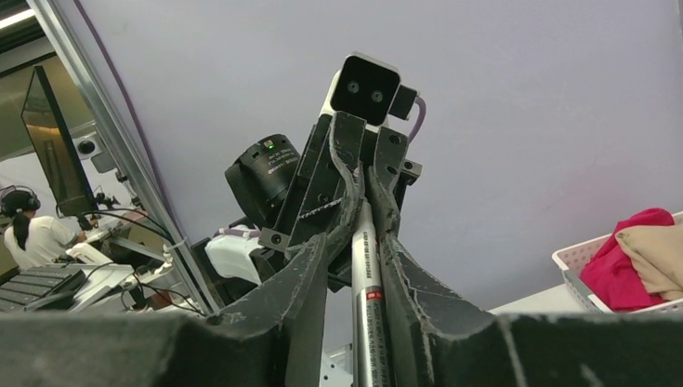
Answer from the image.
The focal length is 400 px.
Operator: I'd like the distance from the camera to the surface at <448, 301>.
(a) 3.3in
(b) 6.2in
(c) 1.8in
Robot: (a) 3.3in
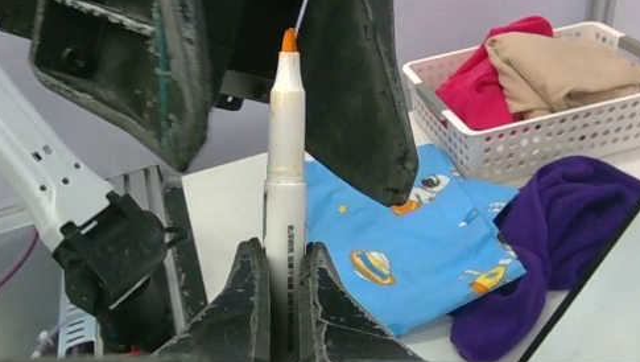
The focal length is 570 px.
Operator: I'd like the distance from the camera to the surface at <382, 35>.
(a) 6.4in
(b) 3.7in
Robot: (a) 6.4in
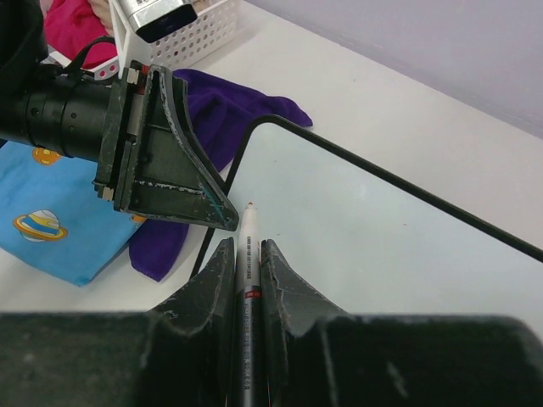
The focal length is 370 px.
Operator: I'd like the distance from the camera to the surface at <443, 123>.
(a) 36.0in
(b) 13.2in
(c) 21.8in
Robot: (c) 21.8in
